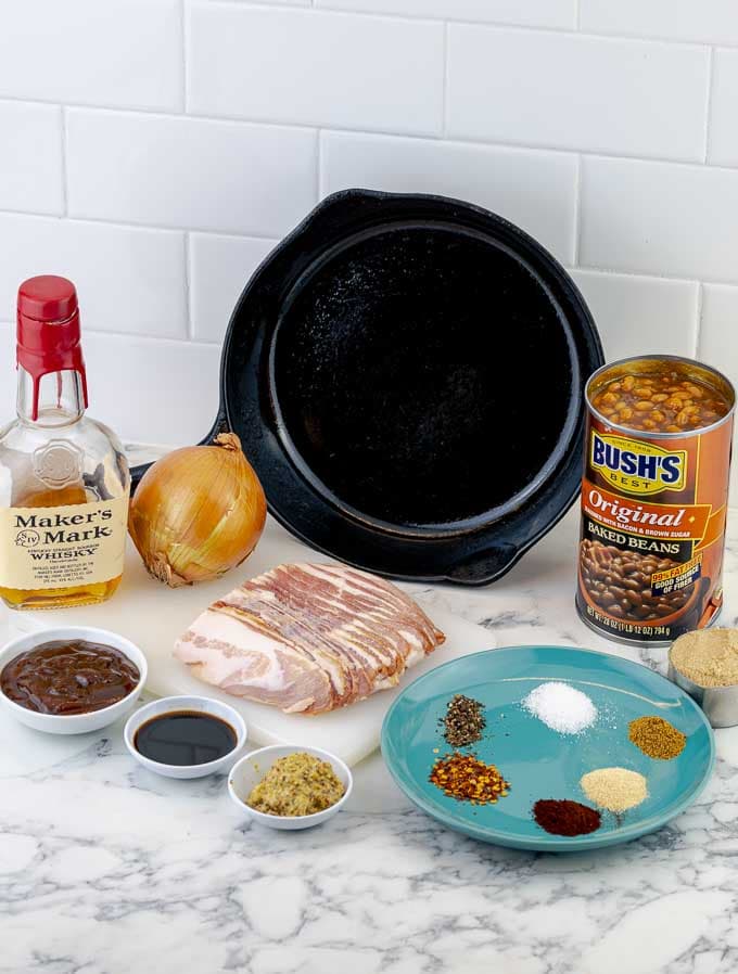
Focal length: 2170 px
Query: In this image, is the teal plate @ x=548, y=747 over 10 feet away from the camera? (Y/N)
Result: N
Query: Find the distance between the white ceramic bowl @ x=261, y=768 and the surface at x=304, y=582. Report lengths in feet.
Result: Between the white ceramic bowl @ x=261, y=768 and the surface at x=304, y=582, the distance is 0.5 feet.
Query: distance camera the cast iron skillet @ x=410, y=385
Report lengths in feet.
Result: Measured from the camera, the cast iron skillet @ x=410, y=385 is 4.7 feet away.
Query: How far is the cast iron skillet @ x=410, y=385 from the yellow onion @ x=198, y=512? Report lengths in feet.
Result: The vector from the cast iron skillet @ x=410, y=385 to the yellow onion @ x=198, y=512 has a length of 0.6 feet.
